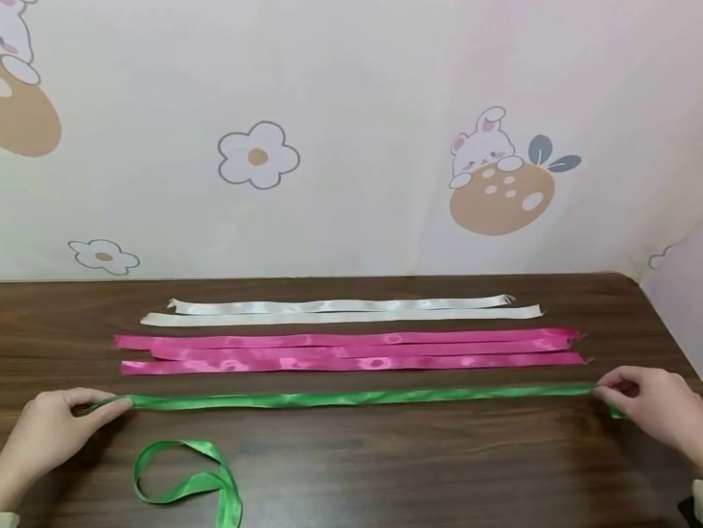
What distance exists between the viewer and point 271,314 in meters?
0.617

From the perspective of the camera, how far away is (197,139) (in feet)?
1.869

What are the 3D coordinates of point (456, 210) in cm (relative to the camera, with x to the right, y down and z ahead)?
(14.1, -7.8, 60.9)

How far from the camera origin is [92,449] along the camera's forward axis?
0.488 meters

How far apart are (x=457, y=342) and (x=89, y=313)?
1.670 feet

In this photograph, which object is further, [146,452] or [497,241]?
[497,241]

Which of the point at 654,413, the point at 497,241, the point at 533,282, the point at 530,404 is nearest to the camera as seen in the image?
the point at 654,413

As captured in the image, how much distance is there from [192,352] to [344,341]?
19.7cm

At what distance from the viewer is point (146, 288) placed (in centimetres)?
64.1

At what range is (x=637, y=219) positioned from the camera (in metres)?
0.631

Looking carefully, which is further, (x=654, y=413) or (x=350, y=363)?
(x=350, y=363)

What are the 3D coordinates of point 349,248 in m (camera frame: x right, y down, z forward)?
(-0.003, -0.023, 0.634)

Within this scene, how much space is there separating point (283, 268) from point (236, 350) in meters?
0.147

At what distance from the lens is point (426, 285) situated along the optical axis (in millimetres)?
682

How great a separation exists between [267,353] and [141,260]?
234 mm

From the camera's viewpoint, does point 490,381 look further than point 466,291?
No

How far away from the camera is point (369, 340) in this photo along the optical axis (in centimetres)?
59.7

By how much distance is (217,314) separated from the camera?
61.1 cm

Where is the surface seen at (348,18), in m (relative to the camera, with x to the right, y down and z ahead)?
(-0.004, -0.301, 0.520)

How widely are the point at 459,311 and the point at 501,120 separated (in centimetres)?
28.1

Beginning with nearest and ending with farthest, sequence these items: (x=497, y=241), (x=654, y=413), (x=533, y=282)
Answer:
1. (x=654, y=413)
2. (x=497, y=241)
3. (x=533, y=282)

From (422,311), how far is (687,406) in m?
0.317

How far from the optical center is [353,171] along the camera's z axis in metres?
0.580
